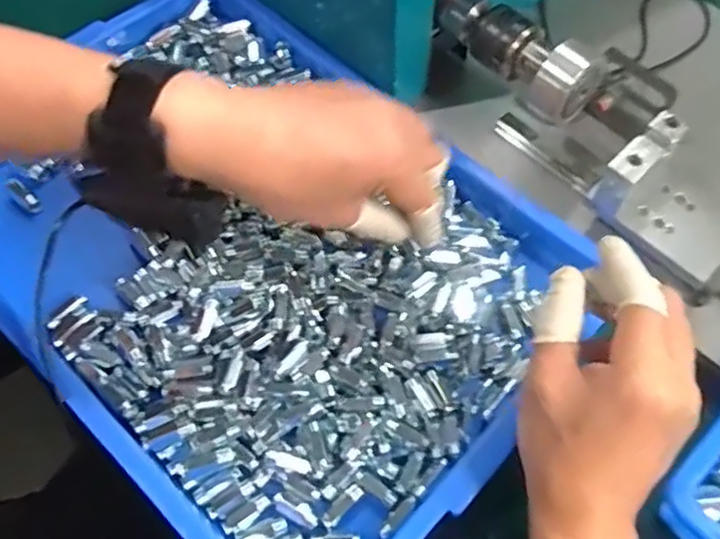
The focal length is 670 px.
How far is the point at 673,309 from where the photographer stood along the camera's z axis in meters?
0.33

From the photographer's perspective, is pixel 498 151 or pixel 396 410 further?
pixel 498 151

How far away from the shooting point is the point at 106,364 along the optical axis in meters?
0.44

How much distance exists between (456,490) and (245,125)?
8.66 inches

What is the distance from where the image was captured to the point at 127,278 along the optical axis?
1.519 ft

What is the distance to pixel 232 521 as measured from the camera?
0.39 meters

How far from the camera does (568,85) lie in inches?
15.79

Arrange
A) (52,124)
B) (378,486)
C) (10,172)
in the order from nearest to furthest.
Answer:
(52,124) < (378,486) < (10,172)

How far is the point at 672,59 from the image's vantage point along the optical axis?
526mm

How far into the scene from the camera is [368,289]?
455 millimetres

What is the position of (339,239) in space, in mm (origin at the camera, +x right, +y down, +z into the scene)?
(-13, -22, 474)

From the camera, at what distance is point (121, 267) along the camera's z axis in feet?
1.55

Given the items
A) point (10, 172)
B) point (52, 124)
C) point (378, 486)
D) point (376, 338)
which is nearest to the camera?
point (52, 124)

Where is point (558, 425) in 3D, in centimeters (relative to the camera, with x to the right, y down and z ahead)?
(9.6, 7.5, 31.6)

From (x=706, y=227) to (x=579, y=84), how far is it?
0.12m

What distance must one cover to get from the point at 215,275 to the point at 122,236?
77 millimetres

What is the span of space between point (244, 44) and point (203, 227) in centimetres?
23.8

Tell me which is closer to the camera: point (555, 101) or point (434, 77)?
point (555, 101)

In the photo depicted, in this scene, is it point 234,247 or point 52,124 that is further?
point 234,247

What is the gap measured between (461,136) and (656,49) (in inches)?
7.35

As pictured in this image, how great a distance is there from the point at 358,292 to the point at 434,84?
183mm

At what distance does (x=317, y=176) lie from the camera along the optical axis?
0.34 meters

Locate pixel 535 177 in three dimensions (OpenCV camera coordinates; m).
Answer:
(0.136, -0.071, 0.503)
